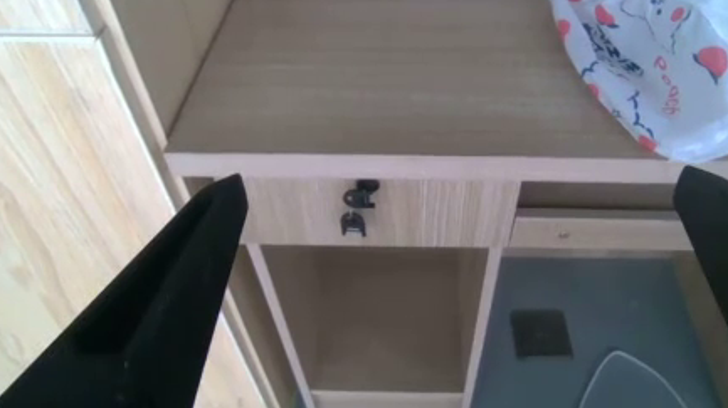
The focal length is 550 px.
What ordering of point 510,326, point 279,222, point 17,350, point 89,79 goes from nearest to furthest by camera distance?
1. point 89,79
2. point 279,222
3. point 17,350
4. point 510,326

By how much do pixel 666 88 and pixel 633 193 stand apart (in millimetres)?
135

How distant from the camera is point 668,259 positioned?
1141 millimetres

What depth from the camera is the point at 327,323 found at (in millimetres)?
969

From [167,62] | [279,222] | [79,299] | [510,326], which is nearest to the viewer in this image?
[167,62]

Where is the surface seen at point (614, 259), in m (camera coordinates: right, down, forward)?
(0.552, 0.124, 1.165)

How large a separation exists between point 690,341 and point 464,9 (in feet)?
2.715

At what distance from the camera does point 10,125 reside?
18.03 inches

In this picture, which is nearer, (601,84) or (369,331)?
(601,84)

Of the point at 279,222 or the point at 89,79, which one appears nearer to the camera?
the point at 89,79

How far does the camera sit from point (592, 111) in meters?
0.488

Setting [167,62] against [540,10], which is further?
[540,10]

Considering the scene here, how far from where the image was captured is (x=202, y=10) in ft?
1.799

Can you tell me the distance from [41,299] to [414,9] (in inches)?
20.96

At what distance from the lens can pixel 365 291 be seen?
1.003 metres

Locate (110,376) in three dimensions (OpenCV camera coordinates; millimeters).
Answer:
(-35, 24, 78)

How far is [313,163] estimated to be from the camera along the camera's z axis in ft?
1.536

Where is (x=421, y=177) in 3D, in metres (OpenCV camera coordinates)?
(0.050, -0.022, 0.468)

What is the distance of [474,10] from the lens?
0.600 metres

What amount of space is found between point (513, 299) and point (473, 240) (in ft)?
1.962

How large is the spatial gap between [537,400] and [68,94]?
881 mm

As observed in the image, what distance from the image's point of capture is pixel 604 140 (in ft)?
1.518

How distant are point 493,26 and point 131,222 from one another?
41.7 centimetres
